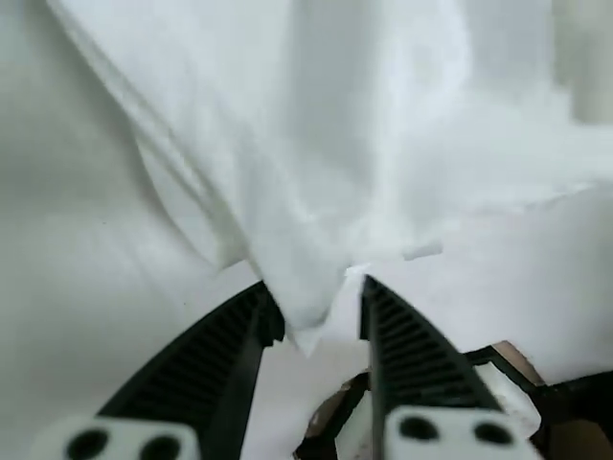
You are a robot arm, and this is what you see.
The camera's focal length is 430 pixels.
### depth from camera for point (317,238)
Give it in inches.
5.6 inches

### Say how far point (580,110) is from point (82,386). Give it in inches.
8.8 inches

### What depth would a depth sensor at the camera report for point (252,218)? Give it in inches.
5.4 inches

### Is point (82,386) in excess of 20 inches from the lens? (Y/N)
N

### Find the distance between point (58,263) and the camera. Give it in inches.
6.0 inches

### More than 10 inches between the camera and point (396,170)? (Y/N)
N

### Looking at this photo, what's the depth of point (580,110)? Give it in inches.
5.6 inches

